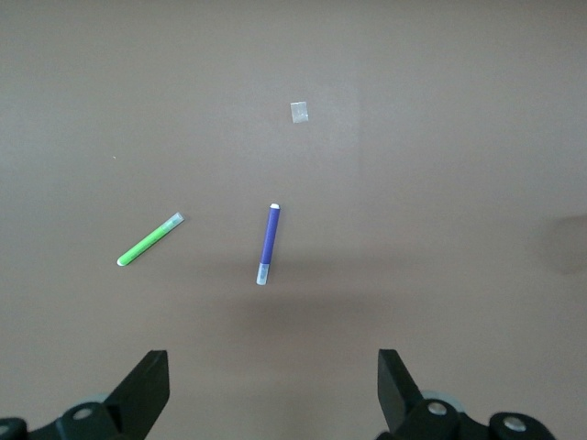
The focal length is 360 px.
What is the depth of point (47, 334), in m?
0.609
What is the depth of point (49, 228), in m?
0.584
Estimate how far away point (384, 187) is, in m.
0.554
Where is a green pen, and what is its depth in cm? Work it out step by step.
Location: (161, 231)
Edge pixels: (118, 265), (181, 215)
Size in pixels = √((181 − 118)² + (265 − 215)²) = 80 px
True size ≈ 13.5 cm
Depth = focal length × true size ÷ size in pixels = 360 × 13.5 ÷ 80 = 60.8 cm
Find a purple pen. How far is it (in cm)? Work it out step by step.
Location: (273, 210)
Edge pixels: (260, 284), (275, 203)
Size in pixels = √((275 − 260)² + (284 − 203)²) = 82 px
True size ≈ 13.4 cm
Depth = focal length × true size ÷ size in pixels = 360 × 13.4 ÷ 82 = 58.8 cm
